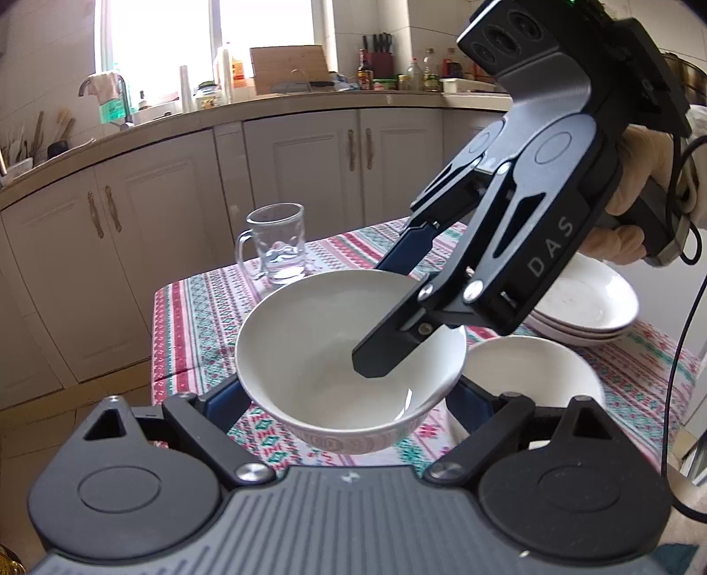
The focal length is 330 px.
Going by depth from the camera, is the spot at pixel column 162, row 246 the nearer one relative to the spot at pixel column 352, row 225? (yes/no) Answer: Yes.
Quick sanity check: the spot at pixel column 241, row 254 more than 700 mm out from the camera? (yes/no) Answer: No.
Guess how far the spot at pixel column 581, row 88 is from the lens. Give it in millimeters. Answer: It's about 74 mm away.
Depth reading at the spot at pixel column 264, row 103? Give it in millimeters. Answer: I'd say 791 mm.
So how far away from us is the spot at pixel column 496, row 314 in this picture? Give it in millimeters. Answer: Close to 80 mm.
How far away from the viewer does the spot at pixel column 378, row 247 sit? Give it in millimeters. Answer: Looks like 546 mm.
